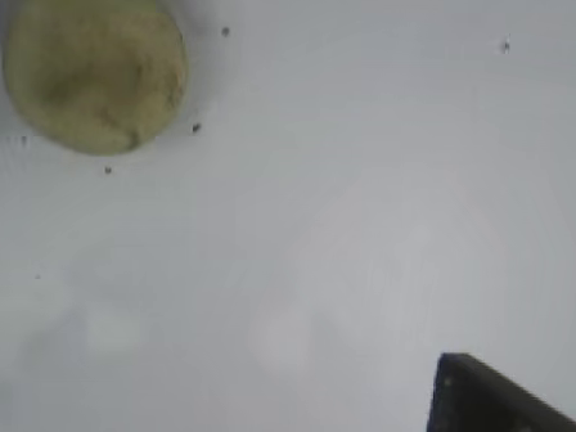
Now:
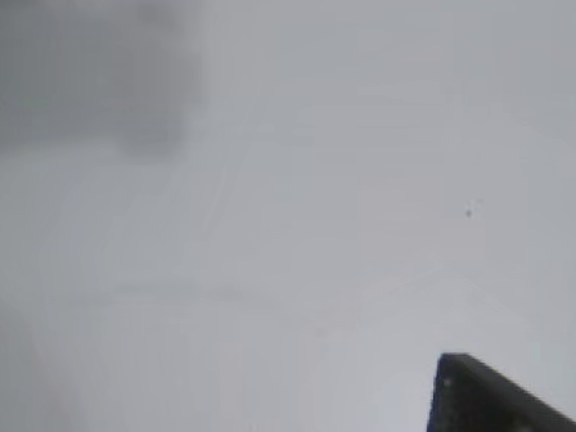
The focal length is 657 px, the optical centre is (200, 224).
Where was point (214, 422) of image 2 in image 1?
out of view
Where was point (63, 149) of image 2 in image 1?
out of view
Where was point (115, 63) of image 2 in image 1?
out of view
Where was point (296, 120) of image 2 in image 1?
out of view
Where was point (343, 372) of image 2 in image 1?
out of view
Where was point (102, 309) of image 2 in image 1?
out of view
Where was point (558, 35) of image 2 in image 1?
out of view
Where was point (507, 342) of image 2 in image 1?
out of view
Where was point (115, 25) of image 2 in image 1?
out of view
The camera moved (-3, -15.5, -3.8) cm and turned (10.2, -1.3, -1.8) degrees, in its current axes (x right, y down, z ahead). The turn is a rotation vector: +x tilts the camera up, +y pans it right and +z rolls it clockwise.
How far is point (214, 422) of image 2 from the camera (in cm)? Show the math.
Match in image 1: out of view, so can't triangulate
Estimated depth ≈ 28.4 cm
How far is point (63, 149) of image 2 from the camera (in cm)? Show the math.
Match in image 1: out of view, so can't triangulate
Estimated depth ≈ 27.8 cm
